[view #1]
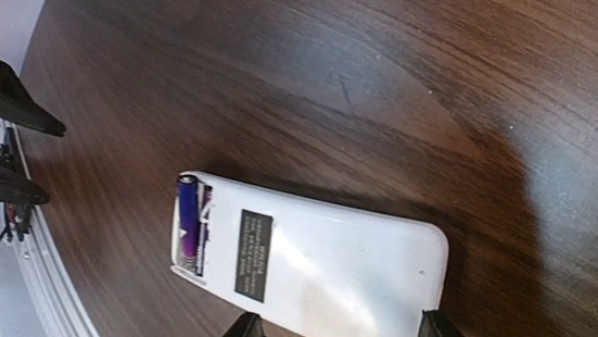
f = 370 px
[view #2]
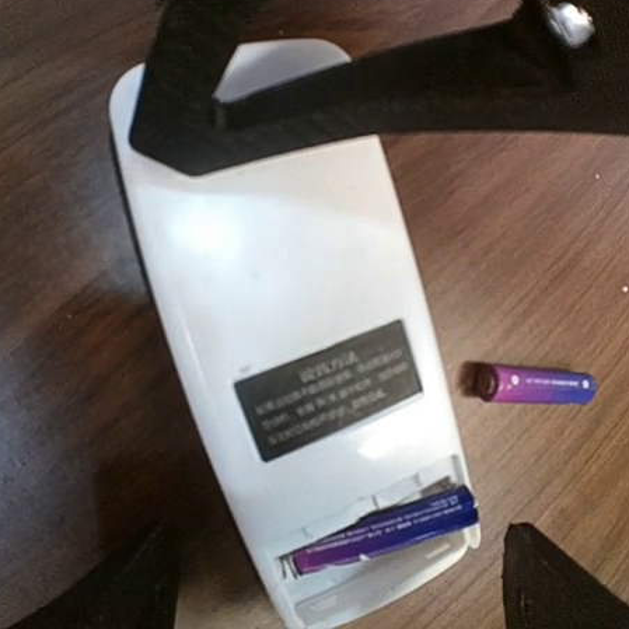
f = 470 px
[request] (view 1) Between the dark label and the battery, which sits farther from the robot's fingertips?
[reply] The battery
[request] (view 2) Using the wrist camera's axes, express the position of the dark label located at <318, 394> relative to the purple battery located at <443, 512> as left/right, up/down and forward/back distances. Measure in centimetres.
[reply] Left: 2.7 cm, then up: 2.9 cm, then back: 0.7 cm
